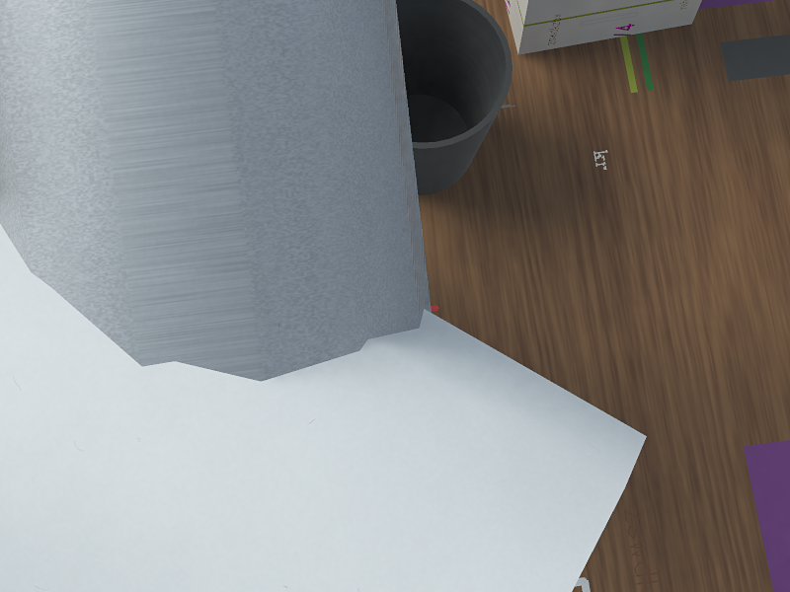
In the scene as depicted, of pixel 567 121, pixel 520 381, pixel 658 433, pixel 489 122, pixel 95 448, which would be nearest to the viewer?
pixel 95 448

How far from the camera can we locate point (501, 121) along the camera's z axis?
0.76m

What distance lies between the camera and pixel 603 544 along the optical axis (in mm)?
694

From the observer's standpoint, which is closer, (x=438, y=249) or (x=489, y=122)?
(x=489, y=122)

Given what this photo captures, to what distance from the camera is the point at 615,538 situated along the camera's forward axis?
2.279 feet

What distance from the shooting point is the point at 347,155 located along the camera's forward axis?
207 millimetres

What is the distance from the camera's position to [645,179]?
753mm

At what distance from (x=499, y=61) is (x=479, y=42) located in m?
0.02

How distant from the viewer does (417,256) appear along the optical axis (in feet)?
0.74

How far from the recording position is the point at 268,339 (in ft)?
0.66

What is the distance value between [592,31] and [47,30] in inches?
23.62

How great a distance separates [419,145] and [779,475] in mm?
248

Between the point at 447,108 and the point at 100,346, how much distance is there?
577 millimetres

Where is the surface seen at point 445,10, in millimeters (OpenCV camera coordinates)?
(25, -142, 694)

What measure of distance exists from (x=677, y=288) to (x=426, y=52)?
0.18 metres

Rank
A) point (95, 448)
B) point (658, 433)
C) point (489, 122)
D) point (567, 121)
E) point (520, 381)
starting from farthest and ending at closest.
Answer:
point (567, 121) → point (658, 433) → point (489, 122) → point (520, 381) → point (95, 448)

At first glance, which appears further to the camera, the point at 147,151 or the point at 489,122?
the point at 489,122

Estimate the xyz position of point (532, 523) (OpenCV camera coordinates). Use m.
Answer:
(0.019, 0.032, 0.195)

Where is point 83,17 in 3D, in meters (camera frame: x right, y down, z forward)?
(-0.043, -0.039, 0.194)

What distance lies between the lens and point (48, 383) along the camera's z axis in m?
0.20

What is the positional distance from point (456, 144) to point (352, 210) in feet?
1.51

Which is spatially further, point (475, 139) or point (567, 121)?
point (567, 121)

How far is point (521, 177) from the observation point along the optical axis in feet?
2.47
